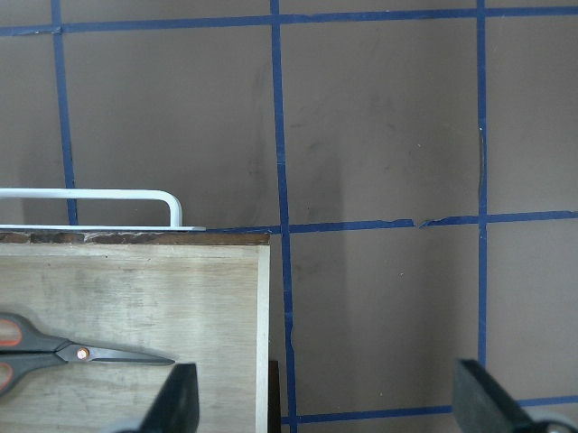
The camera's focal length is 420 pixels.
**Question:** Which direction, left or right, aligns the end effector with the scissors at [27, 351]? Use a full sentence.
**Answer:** To bring the tool in line with the scissors at [27, 351], nudge it left.

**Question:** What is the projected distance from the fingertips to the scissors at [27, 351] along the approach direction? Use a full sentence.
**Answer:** In the gripper's forward direction, the gap from the tips to the scissors at [27, 351] measures 0.196 m.

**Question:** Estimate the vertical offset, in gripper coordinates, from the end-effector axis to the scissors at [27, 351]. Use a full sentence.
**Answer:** The TCP, moving up or down in the gripper frame to center on the scissors at [27, 351], needs to go 0.077 m down.

